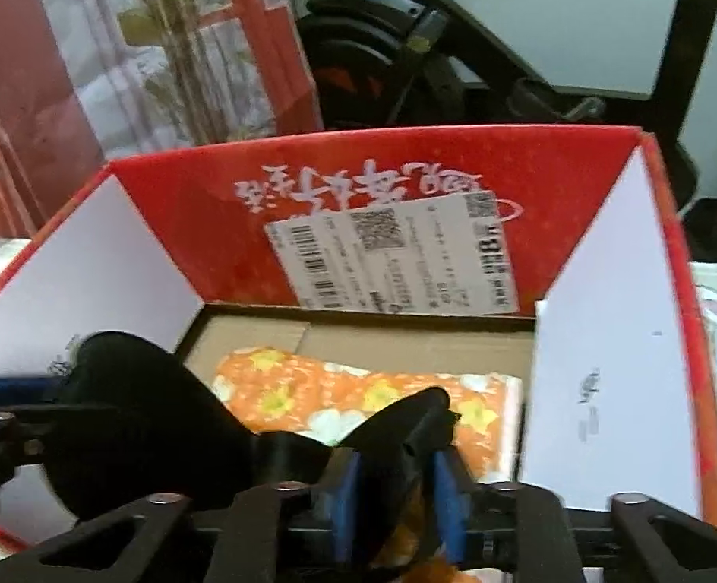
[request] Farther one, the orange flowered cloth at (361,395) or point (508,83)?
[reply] point (508,83)
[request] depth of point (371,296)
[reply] 33 cm
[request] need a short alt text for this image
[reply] Robot gripper with black fabric over an open red box holding an orange floral item.
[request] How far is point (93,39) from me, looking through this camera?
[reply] 62 cm
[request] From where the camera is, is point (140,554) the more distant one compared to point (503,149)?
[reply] no
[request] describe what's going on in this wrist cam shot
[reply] The gripper is at the bottom of the frame with a piece of black fabric at its jaws, over an open red box with white inner sides. An orange floral item lies on the cardboard bottom of the box. Behind it are some black equipment and a reddish panel or bag with a plant-like print.
